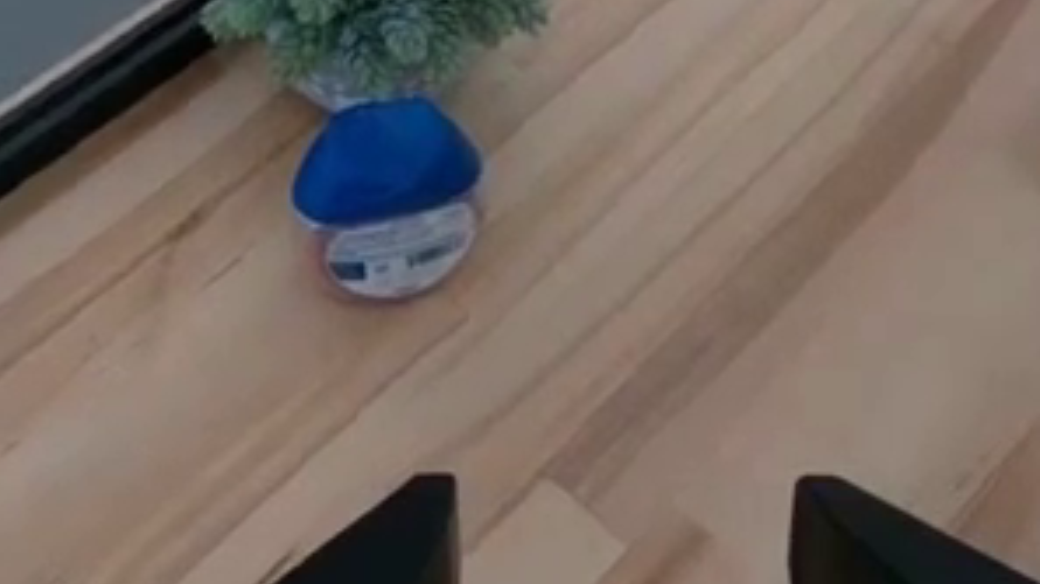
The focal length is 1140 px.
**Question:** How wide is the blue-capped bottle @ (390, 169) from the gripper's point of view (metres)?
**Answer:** 0.07 metres

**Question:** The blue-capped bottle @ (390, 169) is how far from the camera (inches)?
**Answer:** 16 inches

